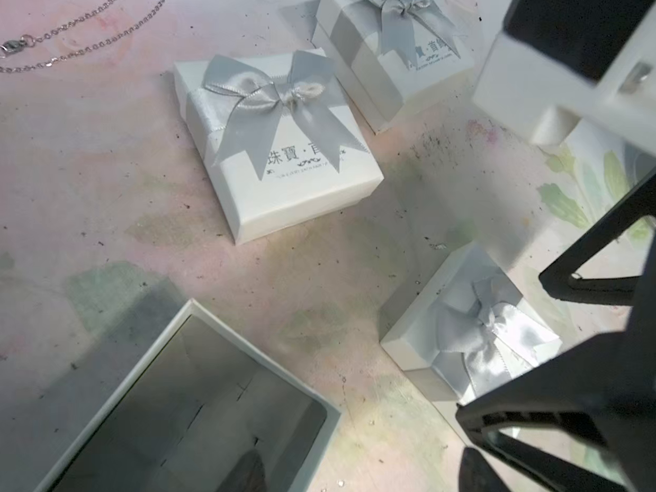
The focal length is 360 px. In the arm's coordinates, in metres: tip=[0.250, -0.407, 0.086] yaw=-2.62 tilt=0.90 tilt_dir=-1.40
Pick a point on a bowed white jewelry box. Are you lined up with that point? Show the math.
Bowed white jewelry box: pixel (304, 187)
Where the gripper would land, going straight down: (297, 431)
Offset right in the image ≈ -0.012 m
Offset up in the image ≈ 0.091 m
Image right, in the arm's axes = (cos(yaw), sin(yaw)) = (cos(-2.62), sin(-2.62)) = (-0.867, -0.498)
Image up, in the arm's axes = (-sin(yaw), cos(yaw)) = (0.498, -0.867)
Move = offset right * image right + offset up * image up = -0.012 * (-0.867, -0.498) + 0.091 * (0.498, -0.867) = (0.056, -0.073) m
Target = tip + move = (0.250, -0.407) + (0.056, -0.073) = (0.306, -0.480) m
Distance to move = sqrt(0.056^2 + (-0.073)^2) = 0.092 m
Lined up (within 0.02 m)? 0.092 >= 0.02, so no
